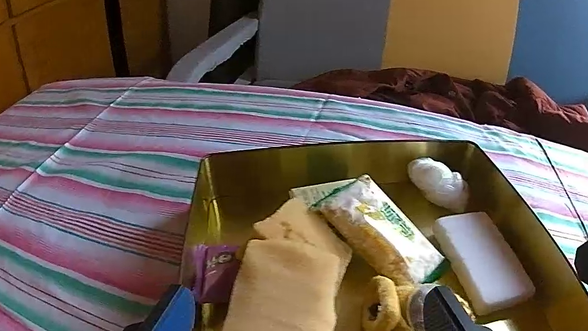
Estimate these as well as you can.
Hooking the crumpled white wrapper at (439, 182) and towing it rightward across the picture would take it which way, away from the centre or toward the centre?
away from the centre

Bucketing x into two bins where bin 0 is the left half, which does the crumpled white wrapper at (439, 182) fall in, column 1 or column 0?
column 1

